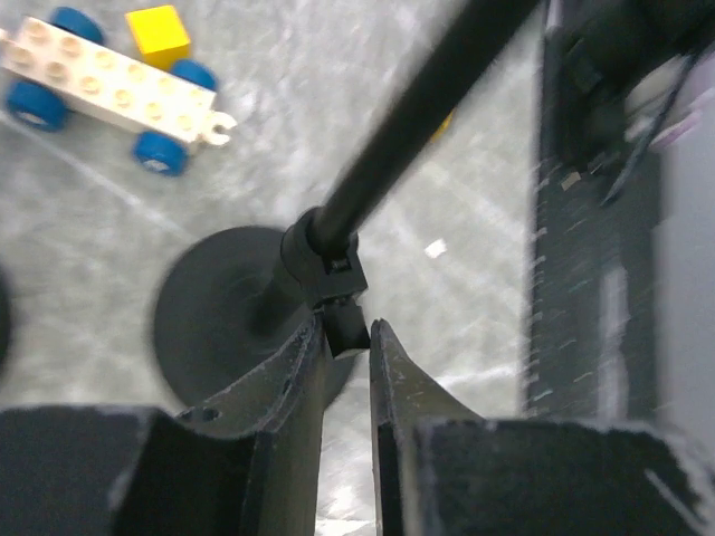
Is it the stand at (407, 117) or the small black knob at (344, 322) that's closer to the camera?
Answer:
stand
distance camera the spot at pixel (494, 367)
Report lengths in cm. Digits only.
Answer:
31.8
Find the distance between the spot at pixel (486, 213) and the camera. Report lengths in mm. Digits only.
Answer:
340
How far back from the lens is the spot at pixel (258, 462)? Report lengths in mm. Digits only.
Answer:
52
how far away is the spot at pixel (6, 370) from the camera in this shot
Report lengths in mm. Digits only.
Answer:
238
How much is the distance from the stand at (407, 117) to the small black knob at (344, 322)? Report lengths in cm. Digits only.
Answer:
6.4
